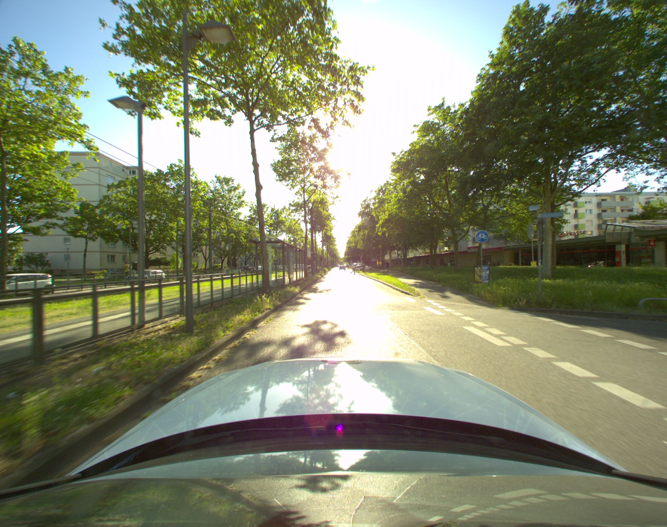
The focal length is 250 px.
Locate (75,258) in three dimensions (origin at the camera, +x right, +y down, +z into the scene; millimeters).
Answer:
(-43478, -584, 41275)

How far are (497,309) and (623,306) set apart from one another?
3.29 m

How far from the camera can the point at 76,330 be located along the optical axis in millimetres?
4604

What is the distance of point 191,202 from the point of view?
5.10 m

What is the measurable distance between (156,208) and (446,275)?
81.6 ft

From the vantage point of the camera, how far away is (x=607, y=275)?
14.0 metres

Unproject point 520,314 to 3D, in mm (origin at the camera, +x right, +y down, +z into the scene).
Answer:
(5330, 1503, 7290)

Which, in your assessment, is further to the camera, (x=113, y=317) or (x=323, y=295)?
(x=323, y=295)

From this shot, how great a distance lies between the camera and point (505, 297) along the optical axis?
8.98 meters

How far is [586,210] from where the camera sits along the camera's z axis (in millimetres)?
64043

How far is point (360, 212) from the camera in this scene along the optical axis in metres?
62.5

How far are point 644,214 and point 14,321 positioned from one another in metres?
74.0

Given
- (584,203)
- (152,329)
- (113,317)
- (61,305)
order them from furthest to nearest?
1. (584,203)
2. (61,305)
3. (113,317)
4. (152,329)

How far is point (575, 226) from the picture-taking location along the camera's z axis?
63838mm

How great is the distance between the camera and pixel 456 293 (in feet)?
37.8

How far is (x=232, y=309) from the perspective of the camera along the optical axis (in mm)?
7142

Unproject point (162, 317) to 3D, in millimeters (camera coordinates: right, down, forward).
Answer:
(-3742, 1162, 5326)

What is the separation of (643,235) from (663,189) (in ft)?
27.4

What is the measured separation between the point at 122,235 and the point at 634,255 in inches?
2461

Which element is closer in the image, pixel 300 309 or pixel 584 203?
pixel 300 309

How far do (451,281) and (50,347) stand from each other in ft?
51.0

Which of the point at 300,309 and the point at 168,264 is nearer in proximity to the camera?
the point at 300,309

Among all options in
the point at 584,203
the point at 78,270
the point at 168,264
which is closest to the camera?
the point at 78,270
